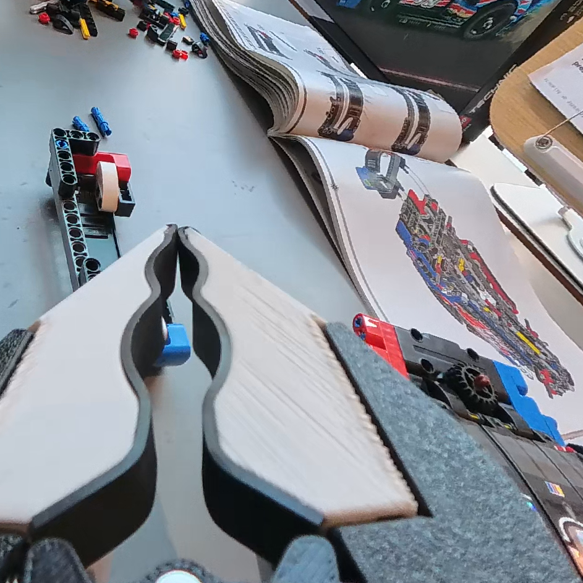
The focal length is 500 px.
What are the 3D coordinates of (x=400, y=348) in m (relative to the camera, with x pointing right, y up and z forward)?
(0.041, -0.023, 0.222)

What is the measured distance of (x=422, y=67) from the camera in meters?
0.632

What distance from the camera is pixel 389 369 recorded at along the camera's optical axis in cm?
9.3

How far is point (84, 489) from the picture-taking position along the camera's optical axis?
62mm

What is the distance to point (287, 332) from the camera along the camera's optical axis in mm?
98

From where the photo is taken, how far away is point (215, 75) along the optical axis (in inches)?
16.36

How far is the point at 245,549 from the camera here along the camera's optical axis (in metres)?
0.179

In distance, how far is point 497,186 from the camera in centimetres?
59.2

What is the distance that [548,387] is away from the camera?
36.7cm

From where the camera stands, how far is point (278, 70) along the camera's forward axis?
380 mm
